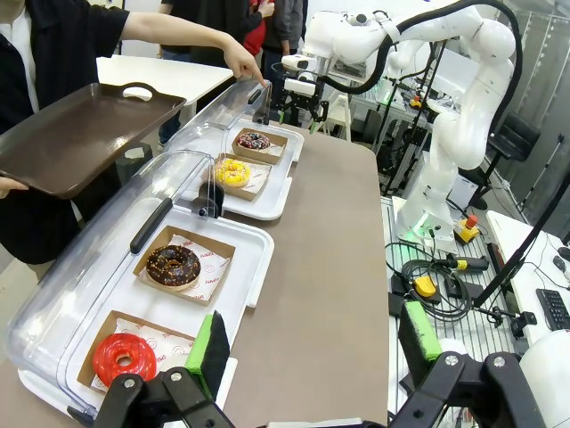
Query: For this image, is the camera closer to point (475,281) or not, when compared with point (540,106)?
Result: Yes.
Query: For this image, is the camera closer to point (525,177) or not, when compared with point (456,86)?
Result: No.
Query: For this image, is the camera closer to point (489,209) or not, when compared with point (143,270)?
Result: No.
